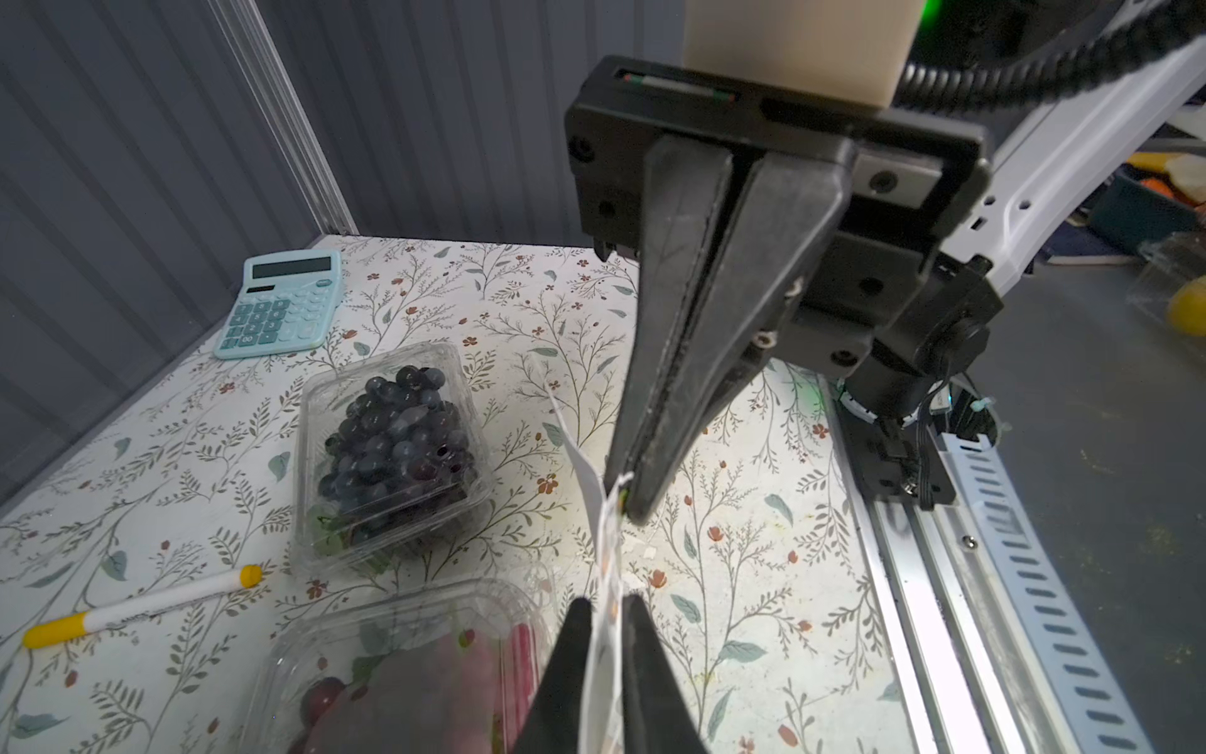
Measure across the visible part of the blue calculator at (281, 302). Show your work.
Actual size ≈ 12.4 cm
Edges: (233, 306), (340, 299)
Size in pixels = √((340 − 233)² + (306 − 299)²) = 107 px
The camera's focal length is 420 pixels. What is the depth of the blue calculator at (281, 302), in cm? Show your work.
Depth = focal length × actual size ÷ size in pixels = 420 × 12.4 ÷ 107 = 48.7 cm
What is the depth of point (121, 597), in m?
0.31
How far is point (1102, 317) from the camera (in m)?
0.48
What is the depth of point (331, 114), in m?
0.62
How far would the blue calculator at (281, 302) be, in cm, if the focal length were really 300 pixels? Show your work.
Depth = focal length × actual size ÷ size in pixels = 300 × 12.4 ÷ 107 = 34.8 cm
